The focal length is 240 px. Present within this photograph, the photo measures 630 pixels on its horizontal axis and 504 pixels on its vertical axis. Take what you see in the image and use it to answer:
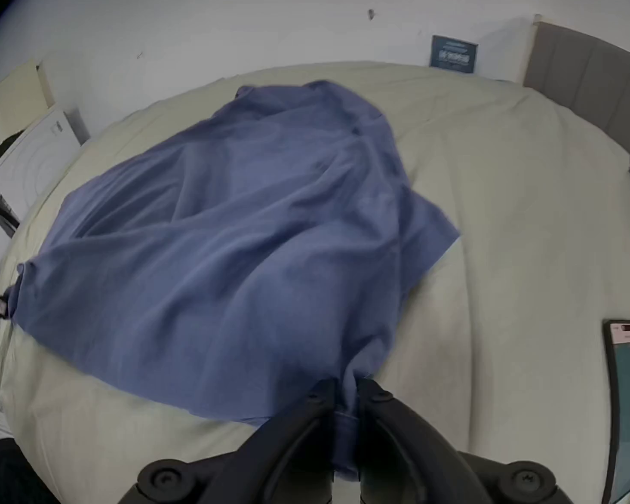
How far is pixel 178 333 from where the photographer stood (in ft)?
0.483

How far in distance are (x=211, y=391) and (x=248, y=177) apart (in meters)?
0.181

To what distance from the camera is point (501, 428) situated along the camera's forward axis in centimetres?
8.2

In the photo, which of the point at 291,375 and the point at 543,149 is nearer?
the point at 291,375

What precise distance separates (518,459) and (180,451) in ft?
0.669

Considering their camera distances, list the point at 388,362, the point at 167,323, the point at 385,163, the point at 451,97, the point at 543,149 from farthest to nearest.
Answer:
the point at 451,97
the point at 543,149
the point at 385,163
the point at 167,323
the point at 388,362

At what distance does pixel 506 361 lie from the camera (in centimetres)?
10.4

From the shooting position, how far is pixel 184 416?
11.8 centimetres

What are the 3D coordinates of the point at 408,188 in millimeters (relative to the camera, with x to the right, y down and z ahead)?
(73, -53, 182)

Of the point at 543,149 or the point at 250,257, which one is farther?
the point at 543,149

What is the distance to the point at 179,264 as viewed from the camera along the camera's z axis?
6.89 inches

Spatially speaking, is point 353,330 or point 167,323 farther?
point 167,323

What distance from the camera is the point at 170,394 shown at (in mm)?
126

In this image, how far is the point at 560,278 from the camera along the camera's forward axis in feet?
0.408

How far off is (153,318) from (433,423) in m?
0.190

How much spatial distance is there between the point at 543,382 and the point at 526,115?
0.479m

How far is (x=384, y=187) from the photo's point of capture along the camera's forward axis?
176 millimetres

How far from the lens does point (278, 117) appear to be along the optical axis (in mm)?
276

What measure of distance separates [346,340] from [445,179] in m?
0.173

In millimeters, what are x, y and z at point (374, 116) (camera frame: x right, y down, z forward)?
(62, -157, 248)

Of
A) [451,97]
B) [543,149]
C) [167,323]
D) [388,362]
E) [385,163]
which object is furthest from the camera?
[451,97]

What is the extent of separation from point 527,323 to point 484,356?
0.043 meters

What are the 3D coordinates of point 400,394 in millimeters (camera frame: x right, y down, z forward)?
(44, 75, 108)
